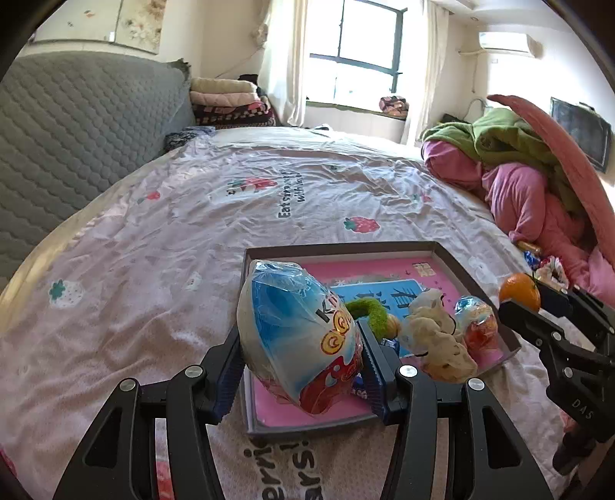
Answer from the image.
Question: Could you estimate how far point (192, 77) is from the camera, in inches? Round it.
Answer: Point (192, 77) sits about 47 in away.

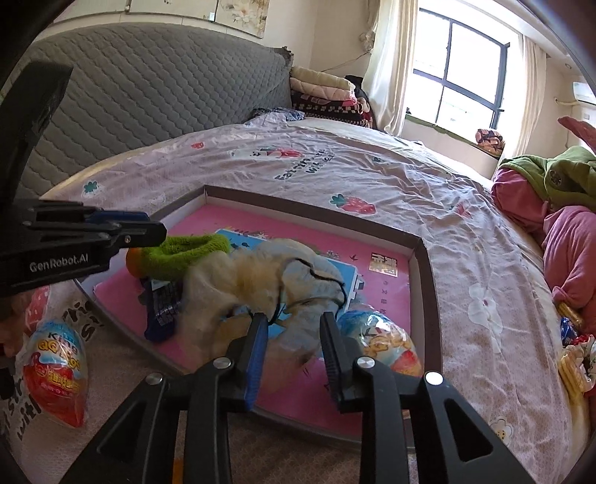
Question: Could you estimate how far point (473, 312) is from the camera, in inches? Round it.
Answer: Point (473, 312) sits about 8 in away.

